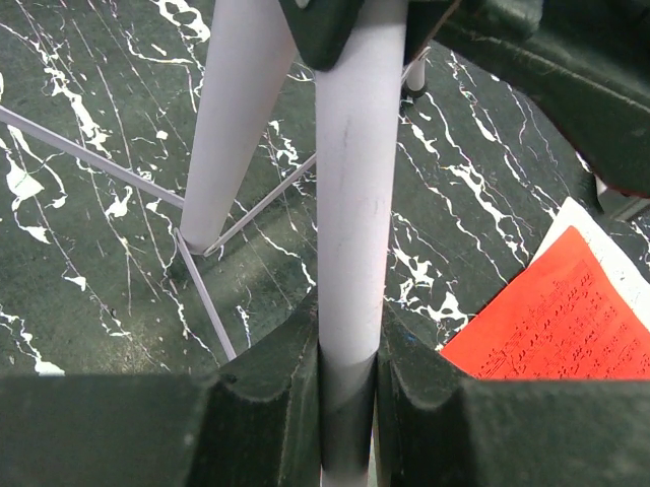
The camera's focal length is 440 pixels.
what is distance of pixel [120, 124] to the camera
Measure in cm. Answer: 27.8 cm.
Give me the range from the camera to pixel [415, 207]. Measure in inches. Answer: 13.3 in.
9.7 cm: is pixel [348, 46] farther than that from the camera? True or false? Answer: False.
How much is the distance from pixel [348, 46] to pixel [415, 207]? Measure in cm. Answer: 28.4 cm.
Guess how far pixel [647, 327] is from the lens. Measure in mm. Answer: 387 mm.
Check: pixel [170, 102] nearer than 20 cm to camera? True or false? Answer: False.
